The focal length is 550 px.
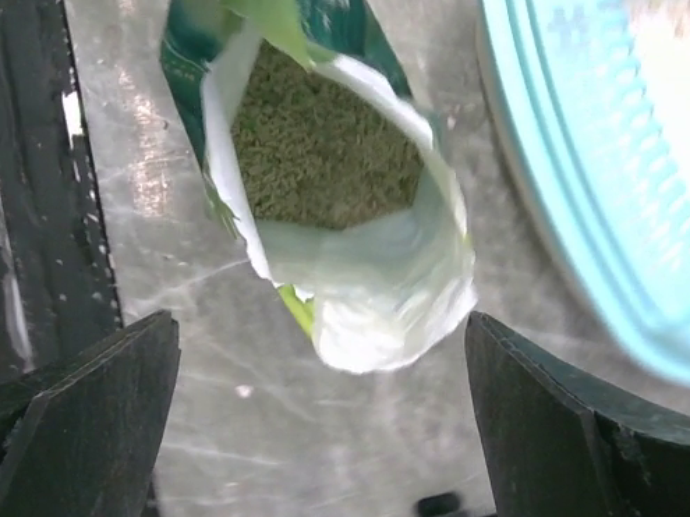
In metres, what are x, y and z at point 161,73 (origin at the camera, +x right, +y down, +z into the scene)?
(-0.128, -0.129, 0.380)

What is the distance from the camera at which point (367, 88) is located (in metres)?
0.17

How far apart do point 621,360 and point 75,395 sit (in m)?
0.42

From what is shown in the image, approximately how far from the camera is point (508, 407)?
0.368 feet

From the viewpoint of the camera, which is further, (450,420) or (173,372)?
(450,420)

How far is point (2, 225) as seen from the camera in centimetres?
36.3

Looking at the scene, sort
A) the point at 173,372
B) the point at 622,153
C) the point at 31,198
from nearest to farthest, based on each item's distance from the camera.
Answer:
the point at 173,372 < the point at 622,153 < the point at 31,198

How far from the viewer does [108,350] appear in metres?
0.11

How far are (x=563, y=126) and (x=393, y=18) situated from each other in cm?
16.2

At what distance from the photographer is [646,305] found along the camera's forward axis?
307 mm

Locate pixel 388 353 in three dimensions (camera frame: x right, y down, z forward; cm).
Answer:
(1.3, 3.0, 17.2)

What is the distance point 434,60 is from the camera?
1.315ft

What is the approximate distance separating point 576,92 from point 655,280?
11.4 centimetres

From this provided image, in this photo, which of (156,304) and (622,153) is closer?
(622,153)

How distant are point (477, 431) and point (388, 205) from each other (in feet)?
0.65

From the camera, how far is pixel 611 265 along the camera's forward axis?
30.9 cm

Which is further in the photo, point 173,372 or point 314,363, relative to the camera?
point 314,363

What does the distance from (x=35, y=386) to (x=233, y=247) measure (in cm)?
29.4

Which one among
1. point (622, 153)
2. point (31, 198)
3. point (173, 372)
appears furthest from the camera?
point (31, 198)

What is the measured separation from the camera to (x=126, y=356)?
114mm

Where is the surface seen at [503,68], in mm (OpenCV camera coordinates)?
(90, -108, 311)

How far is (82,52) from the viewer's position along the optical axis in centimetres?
37.4

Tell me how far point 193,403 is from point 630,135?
32.6 centimetres
